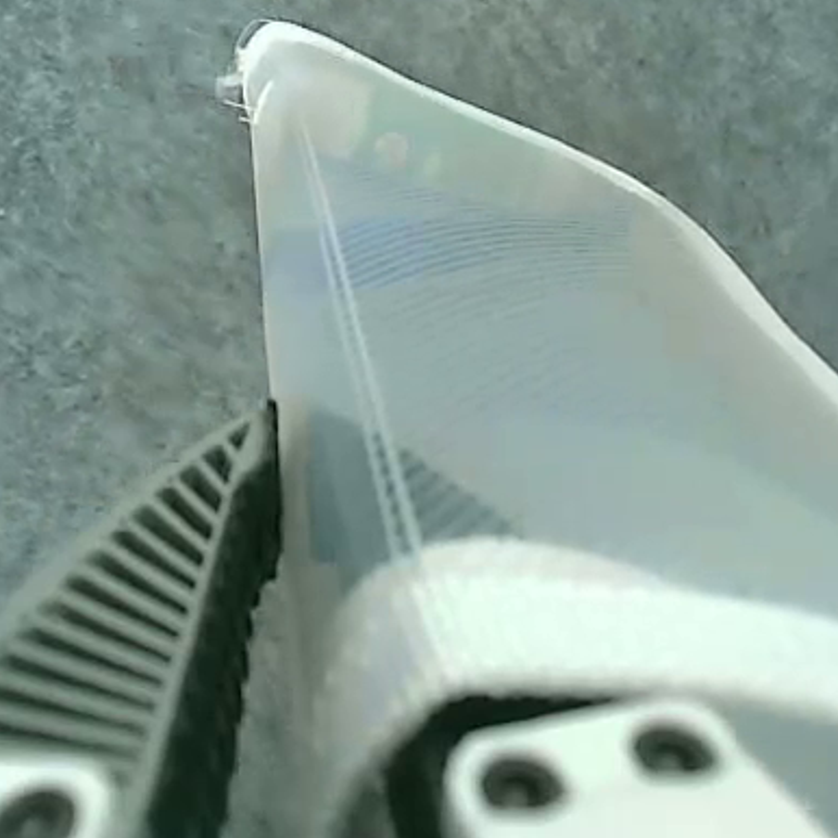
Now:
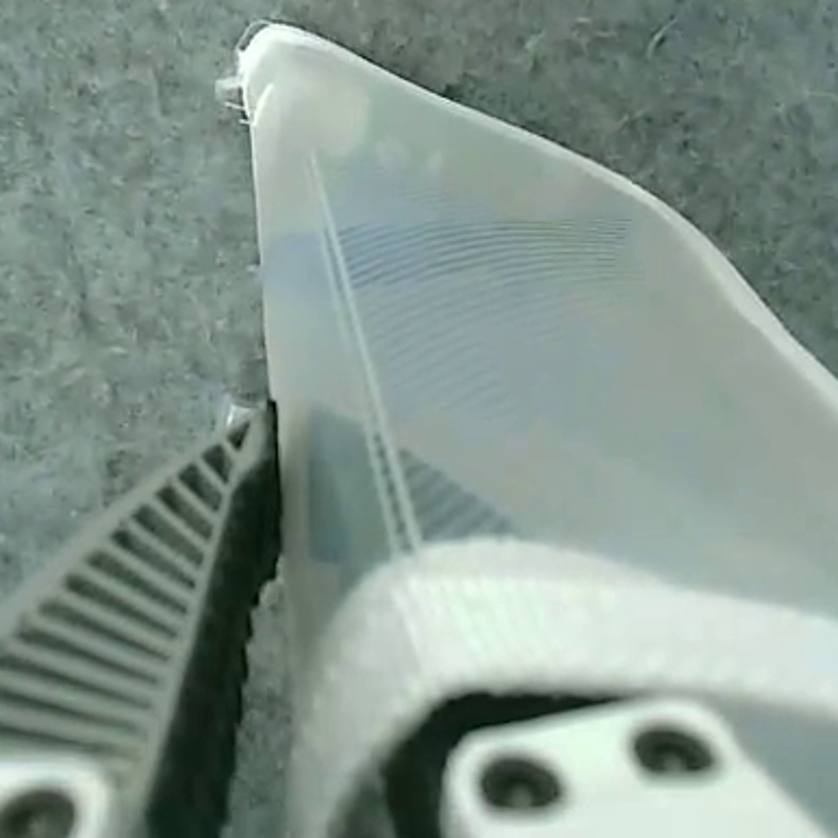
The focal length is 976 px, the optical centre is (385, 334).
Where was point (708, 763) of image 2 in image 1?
on the gripper
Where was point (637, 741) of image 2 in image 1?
on the gripper
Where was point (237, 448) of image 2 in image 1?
on the gripper
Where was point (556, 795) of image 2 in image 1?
on the gripper
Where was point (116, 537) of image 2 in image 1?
on the gripper
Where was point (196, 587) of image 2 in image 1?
on the gripper
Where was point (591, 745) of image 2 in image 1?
on the gripper
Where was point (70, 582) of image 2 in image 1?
on the gripper
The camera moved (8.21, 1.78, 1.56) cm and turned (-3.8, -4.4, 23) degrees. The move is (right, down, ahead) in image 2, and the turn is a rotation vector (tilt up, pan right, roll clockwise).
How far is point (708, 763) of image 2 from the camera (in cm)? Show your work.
In image 1: it moves with the camera, so can't triangulate
Depth ≈ 7.1 cm
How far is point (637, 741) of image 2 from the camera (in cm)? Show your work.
In image 1: it moves with the camera, so can't triangulate
Depth ≈ 7.4 cm
